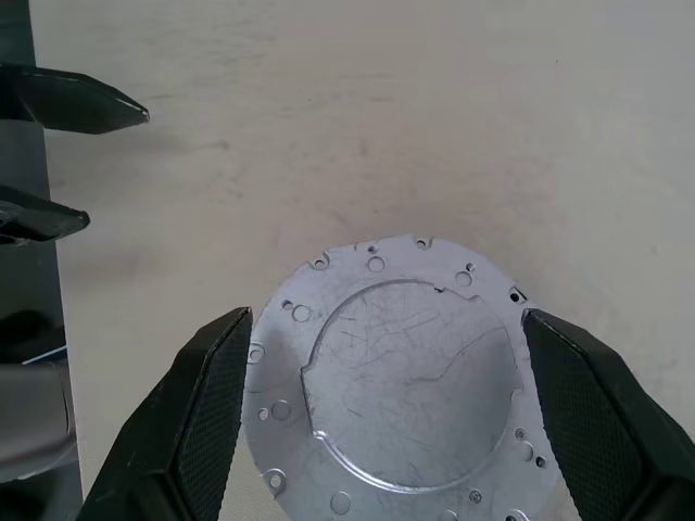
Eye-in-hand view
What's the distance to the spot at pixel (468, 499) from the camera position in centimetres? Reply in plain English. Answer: The distance from the camera to the spot at pixel (468, 499) is 9.2 cm.
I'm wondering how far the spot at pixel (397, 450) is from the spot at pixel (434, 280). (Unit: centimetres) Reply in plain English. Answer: The straight-line distance between the spot at pixel (434, 280) and the spot at pixel (397, 450) is 4.3 cm.
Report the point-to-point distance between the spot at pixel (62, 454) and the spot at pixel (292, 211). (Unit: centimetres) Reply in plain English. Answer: The vector from the spot at pixel (62, 454) to the spot at pixel (292, 211) has a length of 34.5 cm.
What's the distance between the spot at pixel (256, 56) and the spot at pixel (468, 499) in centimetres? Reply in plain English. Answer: distance from the spot at pixel (256, 56) to the spot at pixel (468, 499) is roughly 27.0 cm
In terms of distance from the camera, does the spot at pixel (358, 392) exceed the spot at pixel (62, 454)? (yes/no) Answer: no
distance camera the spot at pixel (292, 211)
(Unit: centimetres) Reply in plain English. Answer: The spot at pixel (292, 211) appears at a camera distance of 20.9 cm.
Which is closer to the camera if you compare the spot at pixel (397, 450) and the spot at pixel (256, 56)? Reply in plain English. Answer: Of the spot at pixel (397, 450) and the spot at pixel (256, 56), the camera is closer to the spot at pixel (397, 450).
